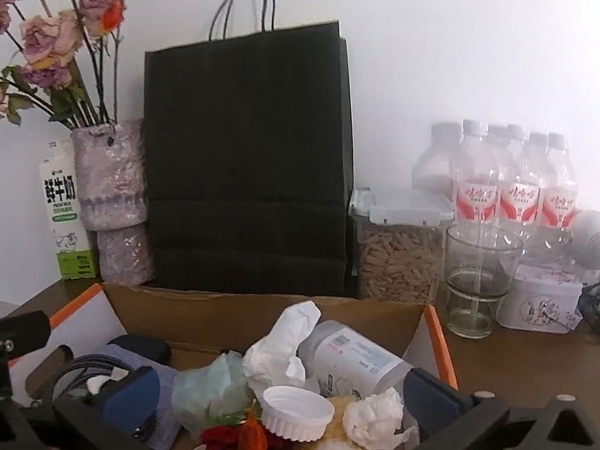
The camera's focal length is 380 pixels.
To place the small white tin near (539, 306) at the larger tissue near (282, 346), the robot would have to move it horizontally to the left in the image.
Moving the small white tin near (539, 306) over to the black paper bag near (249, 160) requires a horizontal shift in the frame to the left.
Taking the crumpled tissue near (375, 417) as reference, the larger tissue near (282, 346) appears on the left side in the photo.
